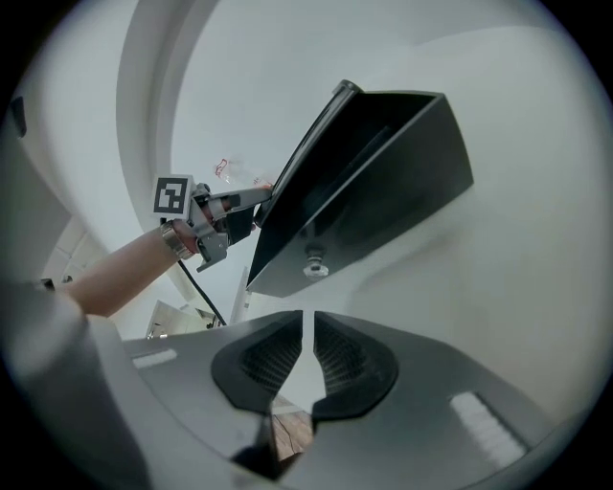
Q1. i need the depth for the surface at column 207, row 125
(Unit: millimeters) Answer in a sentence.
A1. Judging by eye, the surface at column 207, row 125 is 362 mm from the camera.

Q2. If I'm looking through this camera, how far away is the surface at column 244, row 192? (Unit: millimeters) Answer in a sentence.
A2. The distance from the camera to the surface at column 244, row 192 is 212 mm.

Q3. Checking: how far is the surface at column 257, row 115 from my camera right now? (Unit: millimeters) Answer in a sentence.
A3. From the lens, the surface at column 257, row 115 is about 359 mm away.

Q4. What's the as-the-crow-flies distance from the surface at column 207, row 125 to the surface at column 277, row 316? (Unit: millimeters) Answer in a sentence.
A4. The surface at column 207, row 125 and the surface at column 277, row 316 sit about 632 mm from each other.

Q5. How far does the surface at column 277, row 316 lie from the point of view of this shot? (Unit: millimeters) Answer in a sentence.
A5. The camera is separated from the surface at column 277, row 316 by 95 mm.

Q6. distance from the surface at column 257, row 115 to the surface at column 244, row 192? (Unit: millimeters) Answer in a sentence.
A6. The Euclidean distance from the surface at column 257, row 115 to the surface at column 244, row 192 measures 366 mm.

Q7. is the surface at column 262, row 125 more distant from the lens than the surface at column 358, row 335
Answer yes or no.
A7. yes

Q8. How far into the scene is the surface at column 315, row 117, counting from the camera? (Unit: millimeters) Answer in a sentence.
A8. Along the camera's viewing axis, the surface at column 315, row 117 is 367 mm out.

